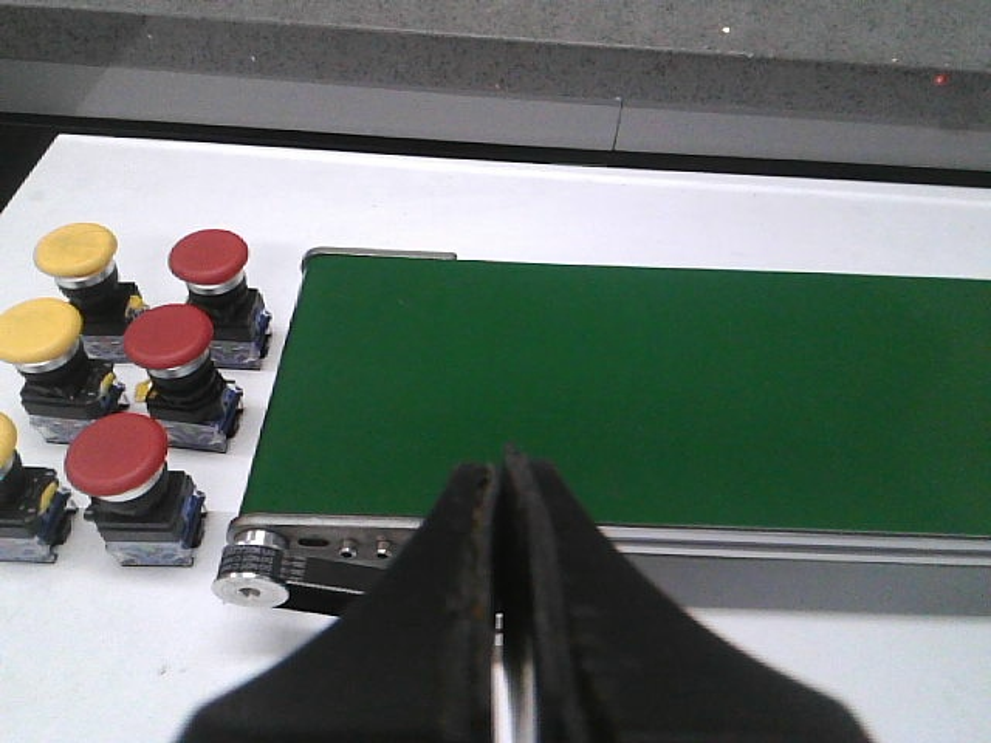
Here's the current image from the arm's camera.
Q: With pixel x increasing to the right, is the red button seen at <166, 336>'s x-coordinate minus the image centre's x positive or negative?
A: negative
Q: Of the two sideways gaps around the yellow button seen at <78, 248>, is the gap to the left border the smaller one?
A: yes
